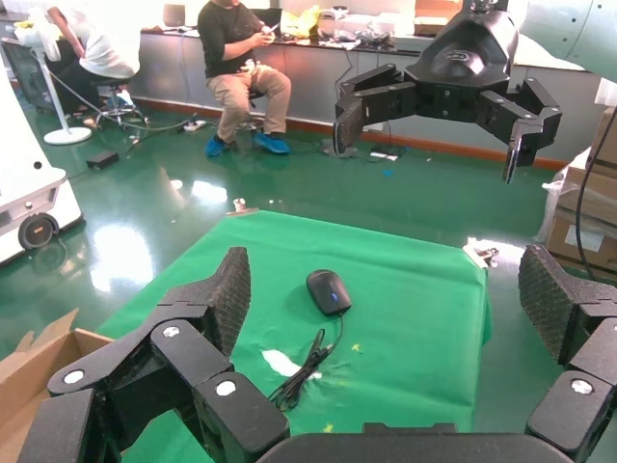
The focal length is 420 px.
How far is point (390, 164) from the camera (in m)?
3.122
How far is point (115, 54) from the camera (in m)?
3.283
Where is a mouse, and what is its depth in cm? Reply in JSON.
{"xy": [326, 285], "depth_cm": 74.1}
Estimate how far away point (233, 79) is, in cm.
295.8
